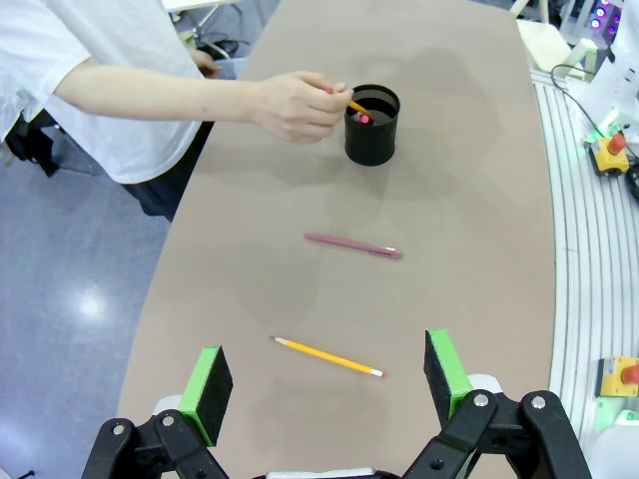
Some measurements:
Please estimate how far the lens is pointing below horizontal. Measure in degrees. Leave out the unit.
67
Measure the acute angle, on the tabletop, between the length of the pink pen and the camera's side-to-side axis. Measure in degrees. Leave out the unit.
15
